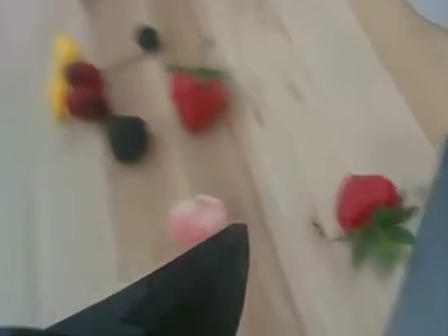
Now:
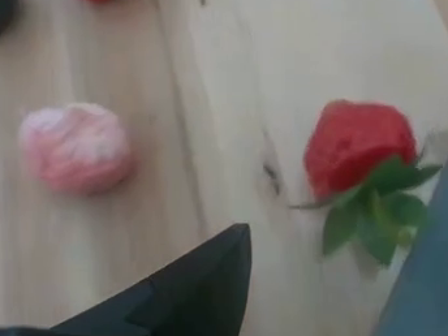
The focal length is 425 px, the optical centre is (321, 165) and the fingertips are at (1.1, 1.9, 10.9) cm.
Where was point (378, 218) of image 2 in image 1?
[382, 242]
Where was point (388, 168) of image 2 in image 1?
[382, 212]
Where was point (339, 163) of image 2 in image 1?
[353, 212]
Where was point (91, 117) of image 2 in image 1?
[209, 203]
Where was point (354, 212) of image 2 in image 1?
[368, 240]
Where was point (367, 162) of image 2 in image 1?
[369, 209]
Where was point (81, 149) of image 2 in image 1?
[205, 222]
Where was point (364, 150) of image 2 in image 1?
[366, 202]
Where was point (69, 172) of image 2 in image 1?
[200, 236]
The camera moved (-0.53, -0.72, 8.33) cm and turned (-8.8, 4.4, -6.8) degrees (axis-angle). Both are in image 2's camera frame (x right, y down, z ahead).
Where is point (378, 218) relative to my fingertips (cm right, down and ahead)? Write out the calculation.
In image 1: (382, 242)
Lens distortion: small
Corrected for the turn = (382, 242) rotated by (8.8, -4.4, 6.8) degrees = (343, 180)
Shift in y = 180 - 218 = -38 px
Pixels from centre = 180 - 165 = 15 px
Depth = (focal length × move down - pixels from centre × move ahead) / shift = (425 × (-0.72) - 15 × 8.33) / (-38) = (-306 - 124.95) / (-38) = -430.95 / (-38) = 11.3 cm
Right of the camera = (x - centre x) × depth / focal length = (378 - 321) × 11.3 / 425 = 1.5 cm
Down from the camera = (y - centre y) × depth / focal length = (218 - 165) × 11.3 / 425 = 1.4 cm
From the fingertips = (right, down, depth) - fingertips = (1.5, 1.4, 11.3) - (1.1, 1.9, 10.9) = (0.4, -0.5, 0.4) cm
Would the fingertips close on that exact spot? maybe
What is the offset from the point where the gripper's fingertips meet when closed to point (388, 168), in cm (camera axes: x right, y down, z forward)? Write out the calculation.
In image 1: (382, 212)
Lens distortion: small
Corrected for the turn = (382, 212) rotated by (8.8, -4.4, 6.8) degrees = (347, 151)
Shift in x = 347 - 388 = -41 px
Pixels from centre = 347 - 321 = 26 px
Depth = (focal length × move right - pixels from centre × move ahead) / shift = (425 × (-0.53) - 26 × 8.33) / (-41) = (-225.25 - 216.58) / (-41) = -441.83 / (-41) = 10.8 cm
Right of the camera = (x - centre x) × depth / focal length = (388 - 321) × 10.8 / 425 = 1.7 cm
Down from the camera = (y - centre y) × depth / focal length = (168 - 165) × 10.8 / 425 = 0.1 cm
From the fingertips = (right, down, depth) - fingertips = (1.7, 0.1, 10.8) - (1.1, 1.9, 10.9) = (0.6, -1.8, -0.1) cm
Would the fingertips close on that exact spot? maybe
